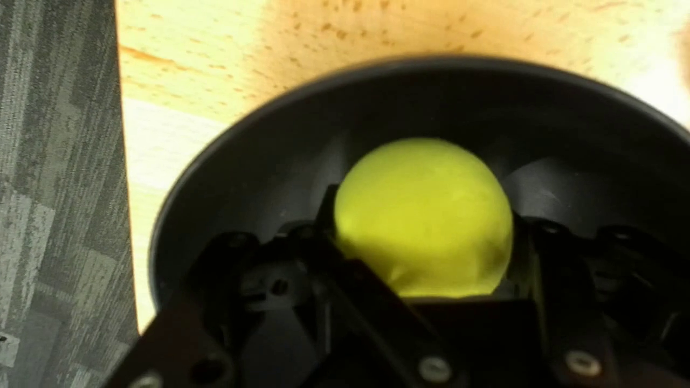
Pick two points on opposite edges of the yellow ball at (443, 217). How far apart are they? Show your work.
Physical size ≈ 5.7 cm
Edge pixels: (335, 217), (511, 217)
Apparent size = 511 - 335 = 176 px
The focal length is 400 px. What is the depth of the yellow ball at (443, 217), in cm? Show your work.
Distance from the camera = focal length × physical size / apparent size = 400 × 5.7 / 176 = 13.0 cm
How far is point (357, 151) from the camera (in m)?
0.151
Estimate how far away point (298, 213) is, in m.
0.168
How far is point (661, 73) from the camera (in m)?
0.130
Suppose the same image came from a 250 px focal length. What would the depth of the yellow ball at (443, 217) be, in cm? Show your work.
Distance from the camera = focal length × physical size / apparent size = 250 × 5.7 / 176 = 8.1 cm
